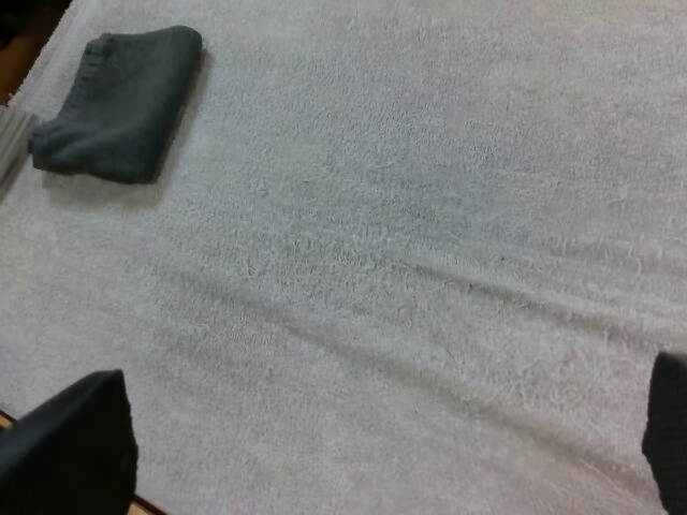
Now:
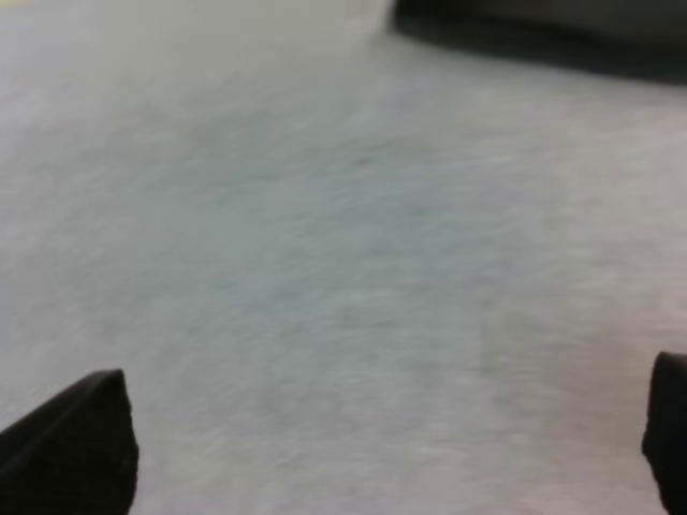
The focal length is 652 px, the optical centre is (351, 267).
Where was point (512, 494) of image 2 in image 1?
out of view
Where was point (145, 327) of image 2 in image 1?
[483, 88]
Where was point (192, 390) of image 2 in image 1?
[524, 140]
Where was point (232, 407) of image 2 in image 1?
[561, 157]
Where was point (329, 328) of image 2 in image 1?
[669, 104]
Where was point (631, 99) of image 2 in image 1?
out of view
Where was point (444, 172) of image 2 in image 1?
out of view
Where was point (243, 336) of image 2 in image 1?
[579, 103]
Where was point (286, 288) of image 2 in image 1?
[629, 68]
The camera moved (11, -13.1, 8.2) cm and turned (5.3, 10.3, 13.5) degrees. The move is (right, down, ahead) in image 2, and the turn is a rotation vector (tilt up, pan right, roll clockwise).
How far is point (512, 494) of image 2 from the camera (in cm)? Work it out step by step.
Match in image 1: out of view, so can't triangulate
Depth by eye: about 30.5 cm
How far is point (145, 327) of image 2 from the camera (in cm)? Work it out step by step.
Match in image 1: (483, 88)
Lens distortion: small
Corrected for the turn = (483, 88) rotated by (-5.3, -10.3, -13.5) degrees = (327, 142)
Parallax in y = 142 - 327 = -185 px
Pixels from centre = 142 - 267 = -125 px
Depth = (focal length * move down - pixels from centre * move ahead) / parallax = (652 * (-13.1) - (-125) * 8.2) / (-185) = (-8541.2 - (-1025)) / (-185) = -7516.2 / (-185) = 40.6 cm
